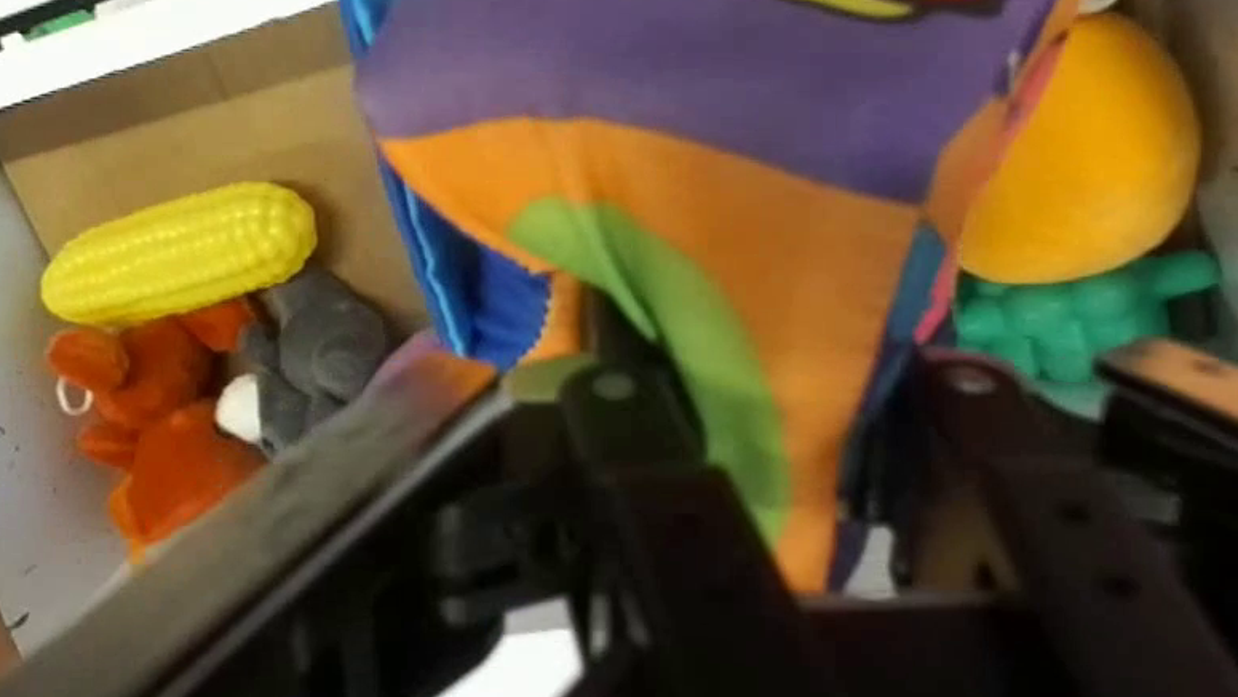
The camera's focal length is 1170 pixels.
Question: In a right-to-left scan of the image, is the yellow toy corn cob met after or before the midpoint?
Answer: After

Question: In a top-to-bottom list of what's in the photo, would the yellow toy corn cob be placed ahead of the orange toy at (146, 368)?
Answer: Yes

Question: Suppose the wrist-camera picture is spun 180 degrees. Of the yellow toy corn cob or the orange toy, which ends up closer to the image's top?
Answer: The orange toy

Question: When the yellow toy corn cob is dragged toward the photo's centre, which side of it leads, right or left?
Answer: Right

